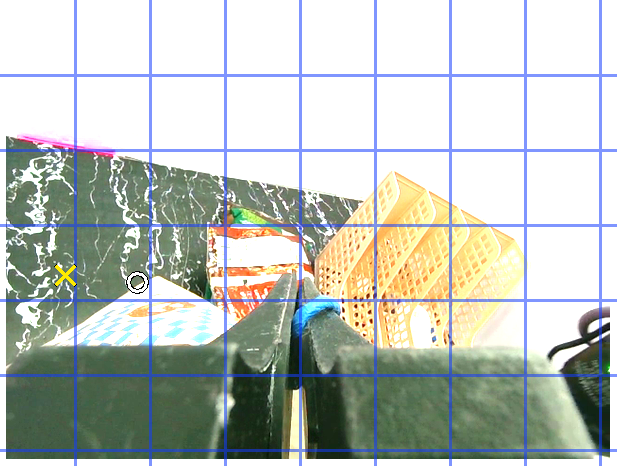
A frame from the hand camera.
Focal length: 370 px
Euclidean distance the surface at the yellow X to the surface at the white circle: 9.7 cm
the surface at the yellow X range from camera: 52.3 cm
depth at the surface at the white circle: 57.4 cm
